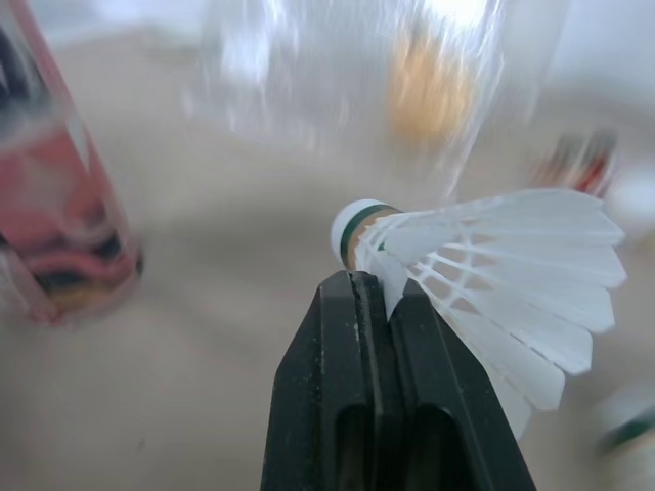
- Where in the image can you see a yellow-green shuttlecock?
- This image doesn't seem to have a yellow-green shuttlecock in it.
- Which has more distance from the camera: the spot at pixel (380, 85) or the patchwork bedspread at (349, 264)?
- This photo doesn't show any patchwork bedspread.
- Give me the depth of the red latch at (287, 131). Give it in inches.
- I don't see a red latch.
